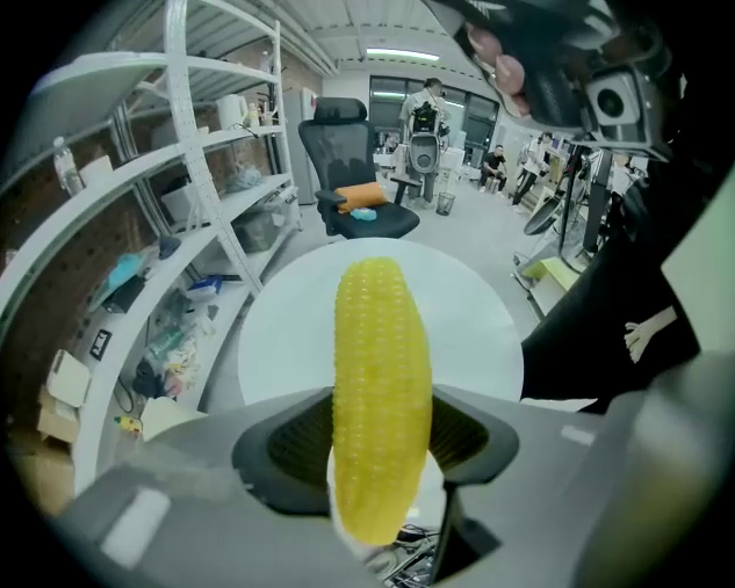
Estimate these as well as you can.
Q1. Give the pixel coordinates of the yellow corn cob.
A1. [380, 392]

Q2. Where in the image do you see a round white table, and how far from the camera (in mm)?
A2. [482, 334], 270 millimetres

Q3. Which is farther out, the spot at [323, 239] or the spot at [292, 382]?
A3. spot at [323, 239]

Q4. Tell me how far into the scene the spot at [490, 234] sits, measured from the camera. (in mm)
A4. 1880

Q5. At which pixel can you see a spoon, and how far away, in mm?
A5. No spoon in this image.

